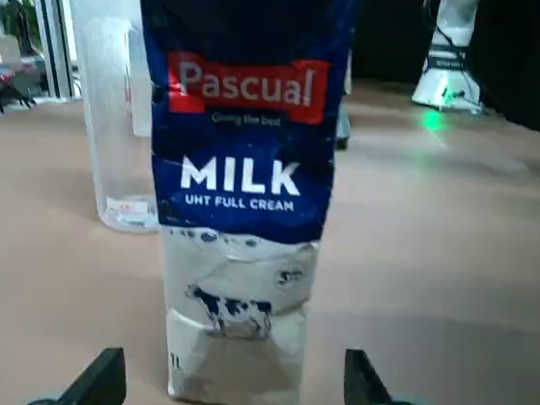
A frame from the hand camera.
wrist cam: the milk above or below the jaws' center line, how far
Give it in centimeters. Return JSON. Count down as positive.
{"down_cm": -6.1}
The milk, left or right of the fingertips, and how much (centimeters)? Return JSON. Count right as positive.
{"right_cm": 0.4}
